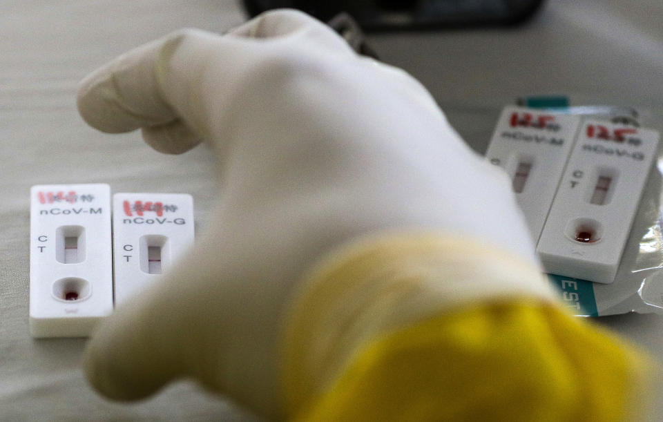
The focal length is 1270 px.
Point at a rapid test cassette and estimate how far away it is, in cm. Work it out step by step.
Pixel: (597, 200)
Opposite edges: (568, 275), (625, 126)
Size in pixels = √((625 − 568)² + (275 − 126)²) = 160 px
Real size ≈ 5.4 cm
Distance from the camera = focal length × real size / size in pixels = 1270 × 5.4 / 160 = 42.9 cm
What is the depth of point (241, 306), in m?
0.287
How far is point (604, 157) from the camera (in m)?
0.443
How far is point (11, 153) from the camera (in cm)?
44.9
